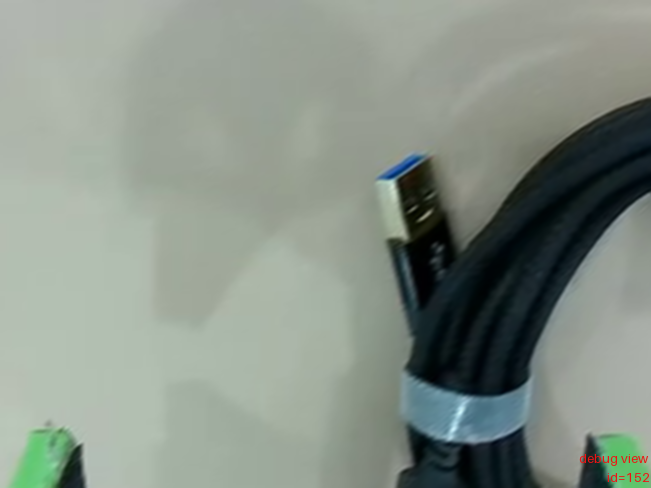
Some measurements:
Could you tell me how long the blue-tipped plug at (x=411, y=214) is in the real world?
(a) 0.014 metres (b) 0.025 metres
(b)
